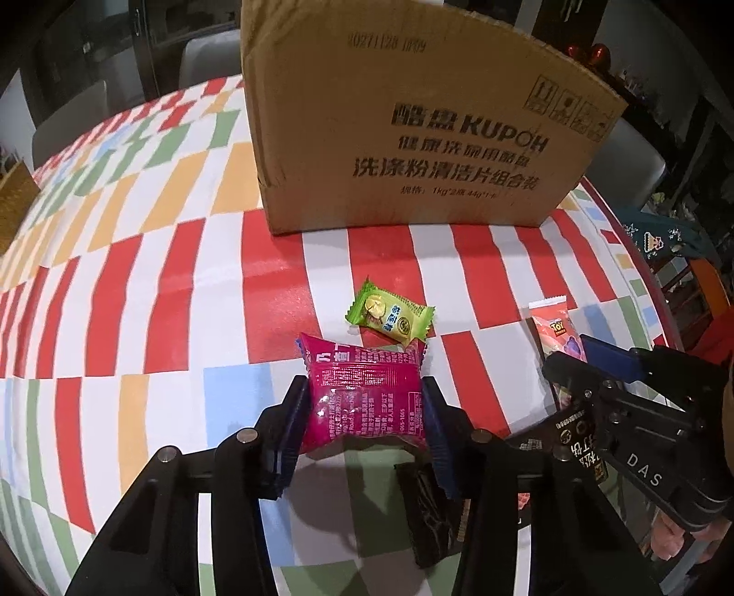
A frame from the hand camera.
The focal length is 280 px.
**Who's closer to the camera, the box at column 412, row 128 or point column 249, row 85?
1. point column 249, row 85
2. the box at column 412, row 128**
1. point column 249, row 85

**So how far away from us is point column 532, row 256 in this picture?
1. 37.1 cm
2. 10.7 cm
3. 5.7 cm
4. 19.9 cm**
4. 19.9 cm

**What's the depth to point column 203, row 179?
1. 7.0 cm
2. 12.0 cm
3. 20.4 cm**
3. 20.4 cm

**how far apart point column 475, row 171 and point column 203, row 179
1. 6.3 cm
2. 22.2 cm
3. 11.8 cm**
2. 22.2 cm

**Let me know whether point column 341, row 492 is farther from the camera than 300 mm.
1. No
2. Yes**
1. No

